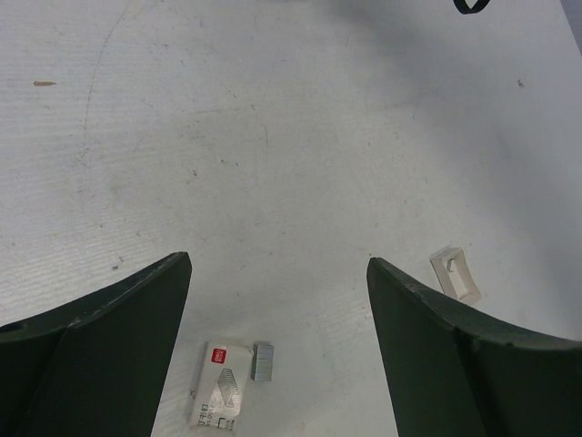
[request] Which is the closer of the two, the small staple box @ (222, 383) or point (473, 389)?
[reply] Point (473, 389) is closest.
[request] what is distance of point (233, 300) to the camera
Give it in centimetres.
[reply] Roughly 25.7 centimetres from the viewpoint.
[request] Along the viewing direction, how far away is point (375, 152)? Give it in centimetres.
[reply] Close to 33.8 centimetres.
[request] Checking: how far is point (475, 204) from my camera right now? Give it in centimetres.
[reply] I'd say 37.9 centimetres.
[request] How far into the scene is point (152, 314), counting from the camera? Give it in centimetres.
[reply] Estimated at 11.2 centimetres.
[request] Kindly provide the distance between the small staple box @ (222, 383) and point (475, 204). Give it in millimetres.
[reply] I'd say 310 millimetres.
